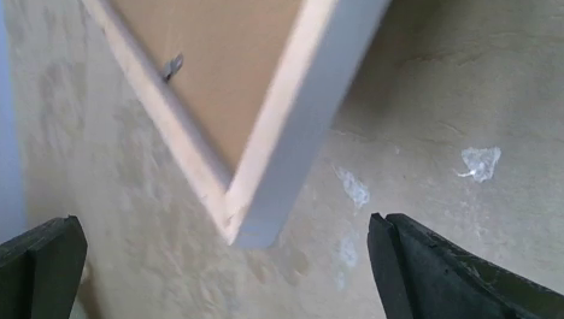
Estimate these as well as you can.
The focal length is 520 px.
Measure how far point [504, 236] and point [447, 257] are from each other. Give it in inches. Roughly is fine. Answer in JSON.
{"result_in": 5}
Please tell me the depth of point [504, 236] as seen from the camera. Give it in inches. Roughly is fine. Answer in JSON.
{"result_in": 9}
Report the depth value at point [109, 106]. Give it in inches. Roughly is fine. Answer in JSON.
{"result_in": 17}
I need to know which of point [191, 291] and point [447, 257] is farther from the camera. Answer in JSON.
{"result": "point [191, 291]"}
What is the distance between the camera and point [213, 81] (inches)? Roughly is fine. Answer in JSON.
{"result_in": 9}
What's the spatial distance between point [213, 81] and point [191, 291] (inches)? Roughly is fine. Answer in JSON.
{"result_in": 8}
